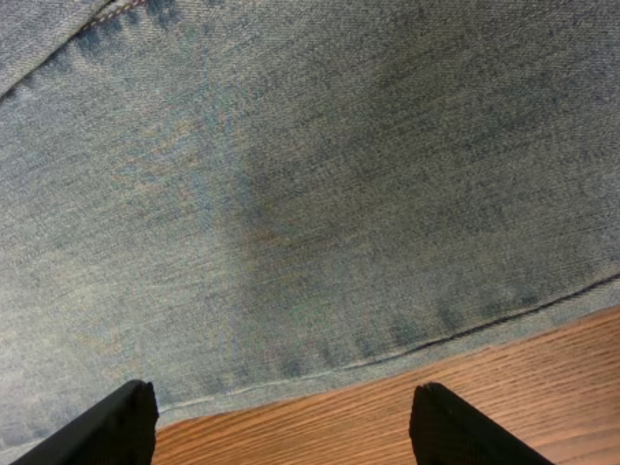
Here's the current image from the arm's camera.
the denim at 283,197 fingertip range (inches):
2.8
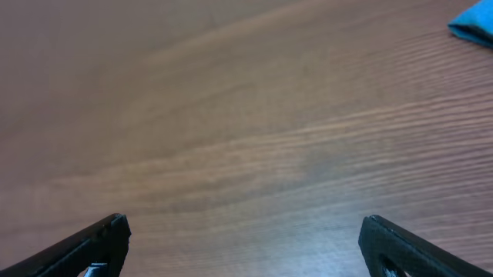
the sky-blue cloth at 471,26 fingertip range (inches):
14.7
